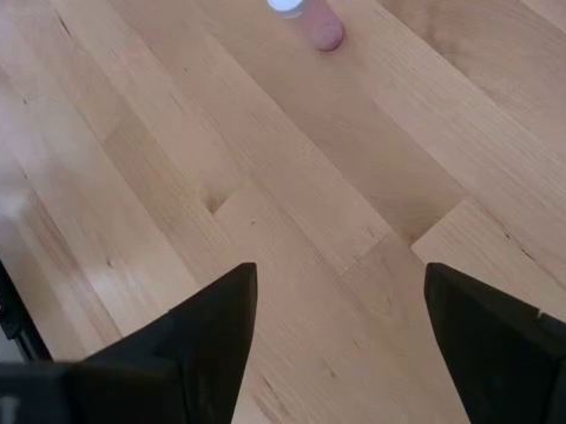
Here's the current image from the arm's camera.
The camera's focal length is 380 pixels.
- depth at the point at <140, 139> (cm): 33.0
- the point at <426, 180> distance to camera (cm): 22.4
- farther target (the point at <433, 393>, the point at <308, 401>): point at <308, 401>
